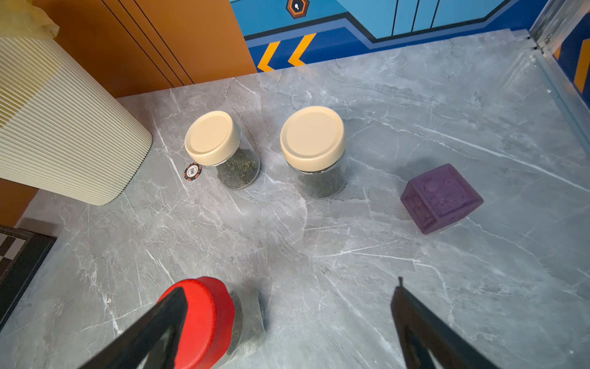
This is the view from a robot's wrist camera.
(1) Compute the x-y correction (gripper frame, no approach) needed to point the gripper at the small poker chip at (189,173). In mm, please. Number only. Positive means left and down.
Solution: [213, 96]
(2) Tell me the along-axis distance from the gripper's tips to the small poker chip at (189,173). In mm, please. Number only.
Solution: 332
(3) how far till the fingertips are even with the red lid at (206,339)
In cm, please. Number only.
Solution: 3.2
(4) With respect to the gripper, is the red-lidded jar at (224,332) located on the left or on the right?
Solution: left
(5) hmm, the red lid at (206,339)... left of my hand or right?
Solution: left
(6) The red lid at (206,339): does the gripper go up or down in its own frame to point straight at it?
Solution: down
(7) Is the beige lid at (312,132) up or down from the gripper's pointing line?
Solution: up
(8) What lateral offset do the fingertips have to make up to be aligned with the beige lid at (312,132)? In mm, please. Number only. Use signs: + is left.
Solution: -27
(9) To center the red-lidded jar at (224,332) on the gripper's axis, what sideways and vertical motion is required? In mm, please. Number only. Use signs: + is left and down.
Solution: [56, 102]
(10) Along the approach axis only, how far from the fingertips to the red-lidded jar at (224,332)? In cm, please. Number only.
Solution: 4.2
